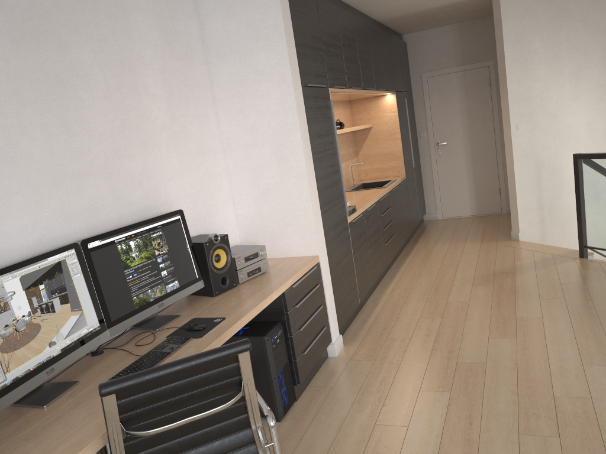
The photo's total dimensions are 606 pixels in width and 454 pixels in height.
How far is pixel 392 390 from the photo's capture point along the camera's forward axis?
3.16 m

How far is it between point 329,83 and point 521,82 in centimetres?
276

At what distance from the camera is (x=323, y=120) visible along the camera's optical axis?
3.92m

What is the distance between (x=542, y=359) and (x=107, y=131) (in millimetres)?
2852

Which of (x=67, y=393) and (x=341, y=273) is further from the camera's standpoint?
(x=341, y=273)

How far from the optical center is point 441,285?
490 cm

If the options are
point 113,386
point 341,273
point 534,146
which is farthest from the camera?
point 534,146

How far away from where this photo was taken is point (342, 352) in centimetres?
379

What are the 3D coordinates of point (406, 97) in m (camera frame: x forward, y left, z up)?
(7.13, -1.41, 1.76)

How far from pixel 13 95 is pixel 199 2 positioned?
172cm

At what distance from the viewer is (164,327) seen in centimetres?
264

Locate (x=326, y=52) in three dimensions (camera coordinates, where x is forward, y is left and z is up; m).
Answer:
(4.11, -0.18, 1.37)

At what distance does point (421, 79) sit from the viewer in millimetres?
7481

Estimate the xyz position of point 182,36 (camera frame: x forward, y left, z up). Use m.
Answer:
(3.35, 0.77, 1.22)

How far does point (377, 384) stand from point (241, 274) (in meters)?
1.09

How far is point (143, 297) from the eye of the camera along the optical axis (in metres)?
2.59

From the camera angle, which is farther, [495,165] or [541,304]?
[495,165]

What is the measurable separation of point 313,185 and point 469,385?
5.28ft

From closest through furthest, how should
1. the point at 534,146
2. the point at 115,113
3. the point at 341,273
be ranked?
the point at 115,113 < the point at 341,273 < the point at 534,146

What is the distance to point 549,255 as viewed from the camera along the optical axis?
5261 millimetres

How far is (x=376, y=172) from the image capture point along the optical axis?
677 cm

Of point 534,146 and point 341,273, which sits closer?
point 341,273

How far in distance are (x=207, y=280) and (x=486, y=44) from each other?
577cm
